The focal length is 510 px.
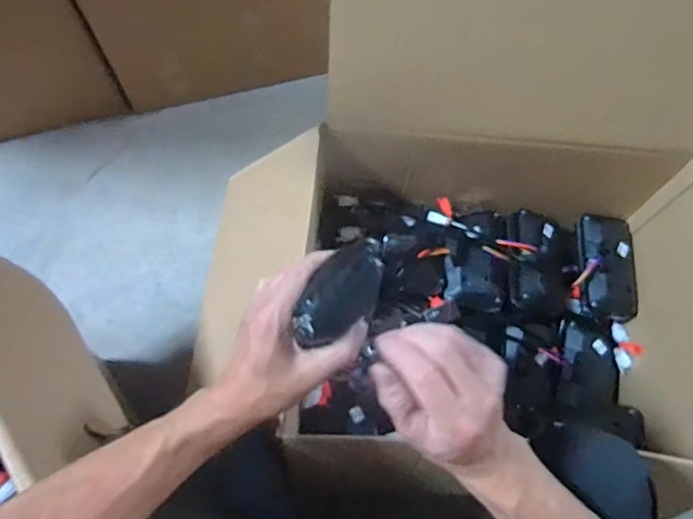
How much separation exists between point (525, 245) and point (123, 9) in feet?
2.751

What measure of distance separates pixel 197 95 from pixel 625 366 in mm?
1007

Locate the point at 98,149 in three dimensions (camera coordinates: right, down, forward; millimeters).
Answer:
(-560, -249, 1177)

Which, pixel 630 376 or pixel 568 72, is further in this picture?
pixel 630 376

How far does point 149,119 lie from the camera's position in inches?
46.31

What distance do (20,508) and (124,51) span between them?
94.4 cm

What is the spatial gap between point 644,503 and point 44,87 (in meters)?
1.973

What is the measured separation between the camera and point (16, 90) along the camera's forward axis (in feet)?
5.488

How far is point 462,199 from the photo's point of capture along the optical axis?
0.821 meters

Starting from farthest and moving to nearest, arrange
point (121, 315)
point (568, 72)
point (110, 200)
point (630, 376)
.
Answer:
1. point (110, 200)
2. point (121, 315)
3. point (630, 376)
4. point (568, 72)

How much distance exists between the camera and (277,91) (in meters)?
1.133

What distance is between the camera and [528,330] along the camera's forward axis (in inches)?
32.34

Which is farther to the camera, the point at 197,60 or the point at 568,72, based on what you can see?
the point at 197,60

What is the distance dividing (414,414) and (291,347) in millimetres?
108

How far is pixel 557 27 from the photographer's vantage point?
26.09 inches

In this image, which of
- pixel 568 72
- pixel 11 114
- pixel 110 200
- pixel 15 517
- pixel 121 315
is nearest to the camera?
pixel 15 517

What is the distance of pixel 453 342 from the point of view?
35.3 centimetres

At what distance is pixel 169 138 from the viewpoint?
3.793 feet

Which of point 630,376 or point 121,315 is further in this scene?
point 121,315

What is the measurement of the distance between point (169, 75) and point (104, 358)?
60.0 centimetres

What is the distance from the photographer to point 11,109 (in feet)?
5.579

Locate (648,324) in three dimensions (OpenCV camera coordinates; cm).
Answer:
(46.2, 10.0, 77.0)

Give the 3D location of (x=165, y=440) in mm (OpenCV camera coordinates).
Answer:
(-135, 136, 382)
